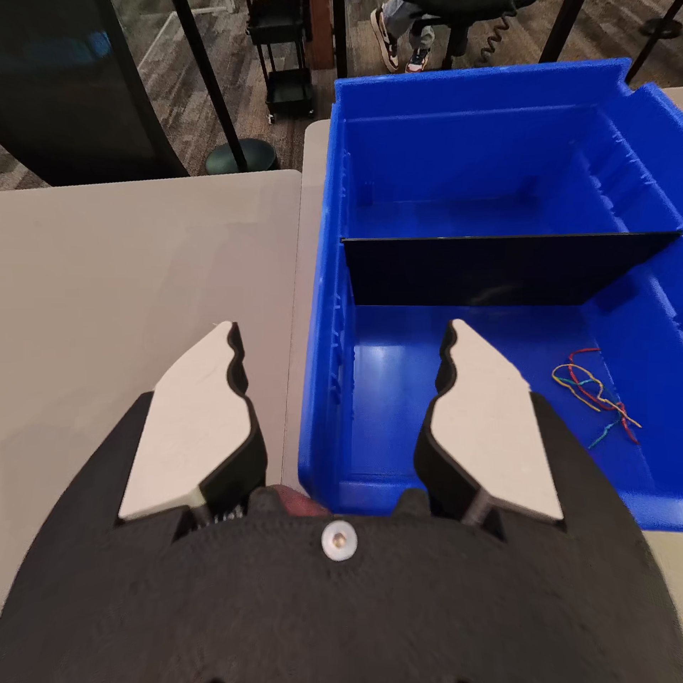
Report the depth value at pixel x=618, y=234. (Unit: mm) Roughly 165 mm.
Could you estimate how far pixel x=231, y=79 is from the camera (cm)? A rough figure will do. Depth: 203 cm.
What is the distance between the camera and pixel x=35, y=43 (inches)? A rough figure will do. 19 in or so.
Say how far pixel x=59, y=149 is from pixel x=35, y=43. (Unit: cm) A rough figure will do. Best guess: 18 cm.
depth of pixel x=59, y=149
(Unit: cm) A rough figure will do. The camera is 62 cm from pixel x=59, y=149.
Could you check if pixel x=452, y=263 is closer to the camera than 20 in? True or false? True.
